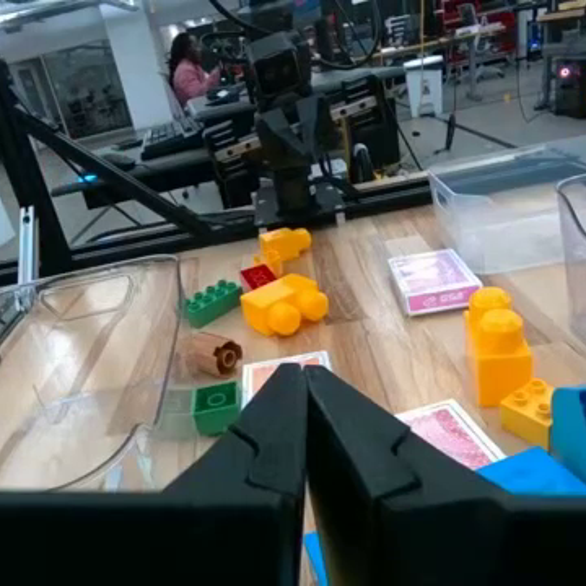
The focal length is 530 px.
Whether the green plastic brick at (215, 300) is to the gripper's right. no
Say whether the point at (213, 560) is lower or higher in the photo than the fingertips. The point at (213, 560) is lower in the photo.
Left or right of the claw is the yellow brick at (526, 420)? Right, as far as I can tell.
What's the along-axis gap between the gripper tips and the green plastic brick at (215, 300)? Around 41.5 cm to go.
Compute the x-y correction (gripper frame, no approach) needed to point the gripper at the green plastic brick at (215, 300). It's 5.2 cm to the left and 14.0 cm down in the gripper's frame.
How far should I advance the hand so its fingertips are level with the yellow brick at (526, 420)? Close to 16.2 cm.
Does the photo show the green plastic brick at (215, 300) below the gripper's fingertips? No.
